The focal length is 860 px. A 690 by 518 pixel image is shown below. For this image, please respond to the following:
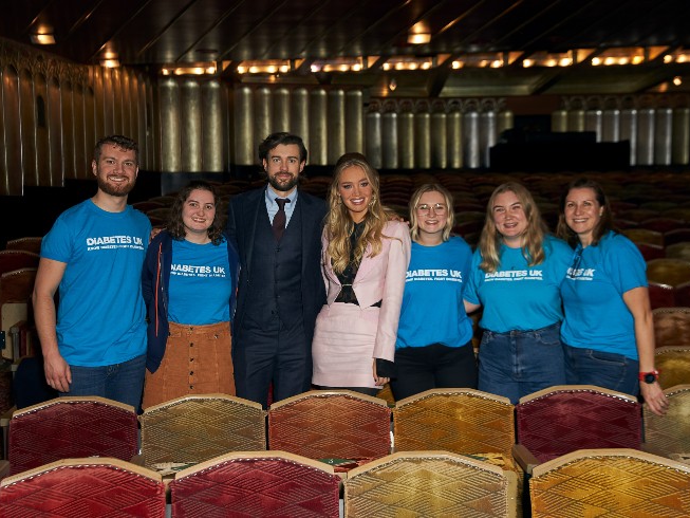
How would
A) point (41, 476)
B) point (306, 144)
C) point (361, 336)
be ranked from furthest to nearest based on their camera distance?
point (306, 144), point (361, 336), point (41, 476)

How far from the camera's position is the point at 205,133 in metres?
19.1

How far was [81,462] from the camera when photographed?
252 cm

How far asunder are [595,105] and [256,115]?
9876 millimetres

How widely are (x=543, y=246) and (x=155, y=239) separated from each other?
1.75 meters

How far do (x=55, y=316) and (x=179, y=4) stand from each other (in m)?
10.1

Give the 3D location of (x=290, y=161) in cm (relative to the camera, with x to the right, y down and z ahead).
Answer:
(-25, -44, 387)

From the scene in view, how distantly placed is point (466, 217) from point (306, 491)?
261 inches

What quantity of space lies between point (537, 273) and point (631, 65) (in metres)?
18.5

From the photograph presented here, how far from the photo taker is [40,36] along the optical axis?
11993 mm

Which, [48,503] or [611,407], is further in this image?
[611,407]

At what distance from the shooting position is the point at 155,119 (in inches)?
722

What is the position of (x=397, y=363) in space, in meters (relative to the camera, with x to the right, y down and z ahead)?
(0.24, 0.47, 3.88)

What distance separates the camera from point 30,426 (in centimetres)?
318

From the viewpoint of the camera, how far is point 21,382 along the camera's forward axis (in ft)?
13.8

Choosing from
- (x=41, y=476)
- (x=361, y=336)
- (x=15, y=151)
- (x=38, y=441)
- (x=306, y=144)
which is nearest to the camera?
(x=41, y=476)

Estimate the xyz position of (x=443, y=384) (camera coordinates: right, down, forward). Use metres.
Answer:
(0.44, 0.57, 3.91)

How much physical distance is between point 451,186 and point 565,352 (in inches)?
421

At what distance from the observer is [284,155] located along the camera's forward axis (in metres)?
3.84

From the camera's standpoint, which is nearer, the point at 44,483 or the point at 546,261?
the point at 44,483

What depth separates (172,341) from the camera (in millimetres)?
3888

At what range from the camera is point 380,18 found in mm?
15061

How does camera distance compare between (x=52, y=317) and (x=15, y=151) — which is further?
(x=15, y=151)
